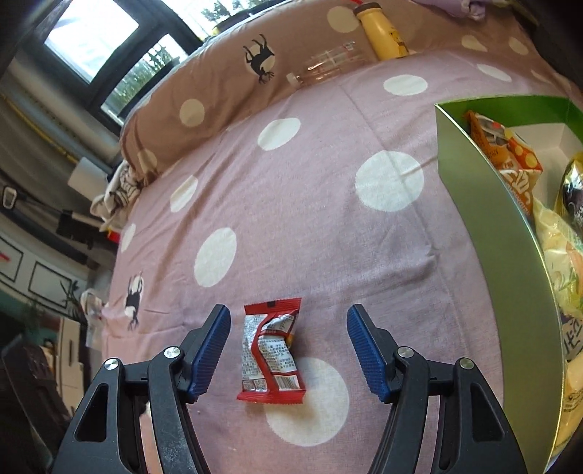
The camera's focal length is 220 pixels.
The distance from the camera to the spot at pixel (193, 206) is 29.9 cm.
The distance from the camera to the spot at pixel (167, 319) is 23.8 cm.
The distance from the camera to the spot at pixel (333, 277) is 16.6 cm.
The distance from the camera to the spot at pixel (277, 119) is 30.8 cm.
